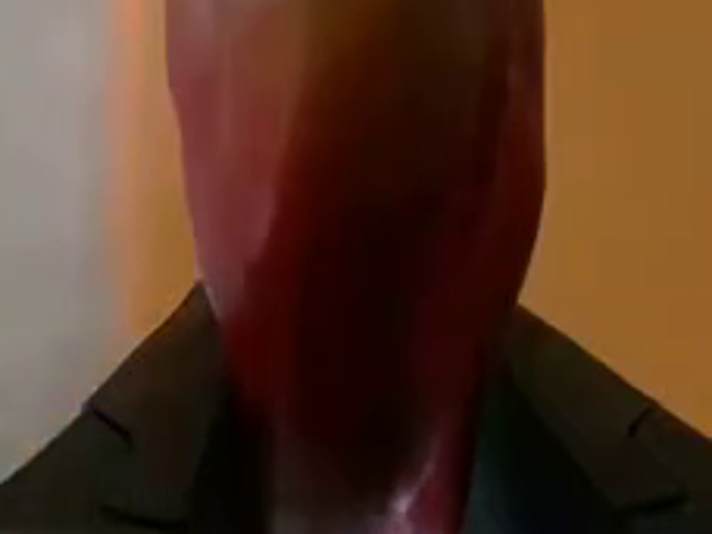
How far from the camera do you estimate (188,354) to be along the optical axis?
0.09 meters

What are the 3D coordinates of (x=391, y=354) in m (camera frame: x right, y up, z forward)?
(0.003, -0.007, 0.081)

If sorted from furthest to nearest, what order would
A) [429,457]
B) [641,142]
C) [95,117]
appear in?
[641,142] > [95,117] > [429,457]

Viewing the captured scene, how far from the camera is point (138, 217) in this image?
25.1 centimetres

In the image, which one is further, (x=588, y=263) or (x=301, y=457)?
(x=588, y=263)

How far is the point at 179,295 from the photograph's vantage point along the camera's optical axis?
0.26 metres

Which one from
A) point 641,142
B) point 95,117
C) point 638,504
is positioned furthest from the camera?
point 641,142

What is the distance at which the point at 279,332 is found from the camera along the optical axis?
0.254 ft

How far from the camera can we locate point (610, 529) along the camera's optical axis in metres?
0.07

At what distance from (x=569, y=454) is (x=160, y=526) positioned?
0.03 meters

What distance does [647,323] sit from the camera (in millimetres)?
300

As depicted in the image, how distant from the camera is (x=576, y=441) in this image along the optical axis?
0.07 meters

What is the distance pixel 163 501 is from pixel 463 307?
0.03m

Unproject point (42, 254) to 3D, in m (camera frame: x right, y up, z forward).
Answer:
(-0.079, 0.003, 0.249)

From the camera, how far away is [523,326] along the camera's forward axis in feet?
0.31

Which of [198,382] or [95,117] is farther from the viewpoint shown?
[95,117]

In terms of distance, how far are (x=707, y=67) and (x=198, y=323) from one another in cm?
21.6

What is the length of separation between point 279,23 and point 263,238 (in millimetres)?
16

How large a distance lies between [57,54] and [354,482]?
17.3cm

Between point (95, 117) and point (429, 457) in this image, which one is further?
point (95, 117)

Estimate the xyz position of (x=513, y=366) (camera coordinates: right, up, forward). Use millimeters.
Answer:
(13, -8, 86)

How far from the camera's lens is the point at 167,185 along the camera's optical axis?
250 millimetres

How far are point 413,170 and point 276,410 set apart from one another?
22 mm
